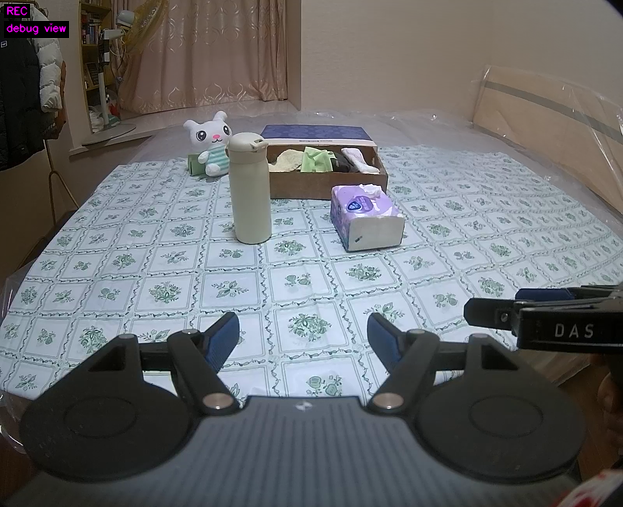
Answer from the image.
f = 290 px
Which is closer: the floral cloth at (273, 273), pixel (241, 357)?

pixel (241, 357)

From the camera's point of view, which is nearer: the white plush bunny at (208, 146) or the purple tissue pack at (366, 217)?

purple tissue pack

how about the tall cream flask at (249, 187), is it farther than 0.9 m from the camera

No.

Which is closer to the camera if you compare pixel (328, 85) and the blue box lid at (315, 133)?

blue box lid at (315, 133)

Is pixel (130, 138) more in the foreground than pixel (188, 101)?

Yes.

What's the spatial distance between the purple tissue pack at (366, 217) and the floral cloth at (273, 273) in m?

0.170

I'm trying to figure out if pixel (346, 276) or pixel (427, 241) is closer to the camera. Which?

pixel (346, 276)

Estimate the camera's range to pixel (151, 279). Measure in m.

0.413

